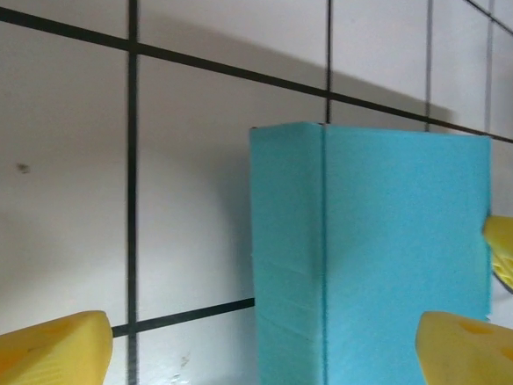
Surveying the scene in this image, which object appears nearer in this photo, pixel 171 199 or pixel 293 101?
pixel 171 199

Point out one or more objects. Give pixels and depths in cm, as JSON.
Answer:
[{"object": "paper box", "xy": [391, 270], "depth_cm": 14.5}]

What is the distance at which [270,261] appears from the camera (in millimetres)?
125

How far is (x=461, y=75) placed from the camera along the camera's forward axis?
0.27 m

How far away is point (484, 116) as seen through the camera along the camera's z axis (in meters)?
0.29

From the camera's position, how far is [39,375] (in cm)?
6.5

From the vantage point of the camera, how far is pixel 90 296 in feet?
0.38

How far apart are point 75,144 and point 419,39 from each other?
0.22 metres

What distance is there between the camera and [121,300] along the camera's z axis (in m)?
0.12

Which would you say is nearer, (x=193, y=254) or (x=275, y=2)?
(x=193, y=254)

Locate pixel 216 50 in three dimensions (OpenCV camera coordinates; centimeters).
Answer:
(-1.6, -5.8, 14.2)

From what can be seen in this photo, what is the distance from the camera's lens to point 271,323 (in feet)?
0.42

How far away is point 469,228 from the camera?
20.7 centimetres

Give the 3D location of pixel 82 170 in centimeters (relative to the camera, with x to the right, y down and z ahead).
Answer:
(-5.7, -0.7, 11.4)

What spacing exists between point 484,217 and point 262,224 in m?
0.18

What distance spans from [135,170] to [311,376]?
0.311 feet

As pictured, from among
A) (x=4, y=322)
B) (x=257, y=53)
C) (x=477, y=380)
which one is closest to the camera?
(x=477, y=380)

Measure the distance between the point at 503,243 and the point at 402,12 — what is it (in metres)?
0.16
